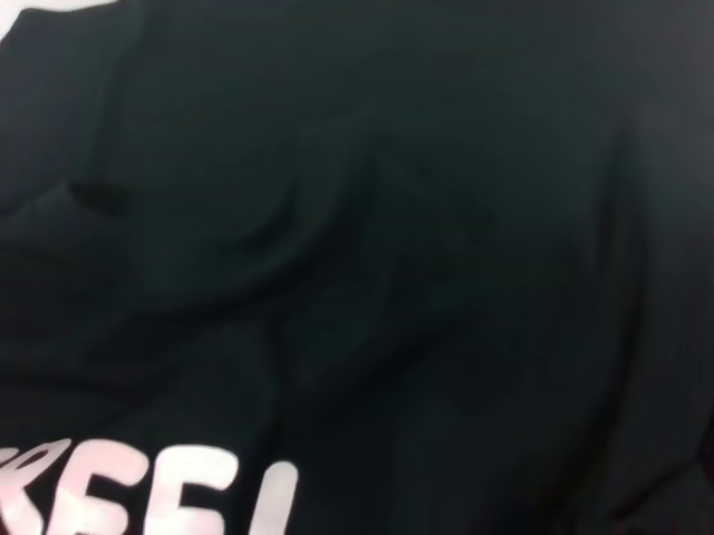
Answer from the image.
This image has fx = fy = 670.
Any idea how far the point at (382, 224) is from the point at (475, 470)? Use cm. Answer in JSON.
Answer:
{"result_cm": 12.1}
Depth of the point at (447, 197) from the viewer? Use cm. Answer in JSON.
Answer:
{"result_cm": 30.1}
Which one is farther, camera-wise: the point at (241, 89) or the point at (382, 224)? Answer in JSON.
Answer:
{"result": "point at (241, 89)"}
what is the distance from camera to the point at (672, 96) minus the distance to the point at (475, 470)
Use cm. Answer in JSON.
Answer:
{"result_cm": 6.7}
How much distance lies between the point at (447, 197) and the point at (445, 251), point to point? Use cm. Answer in JSON.
Answer:
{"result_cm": 2.9}
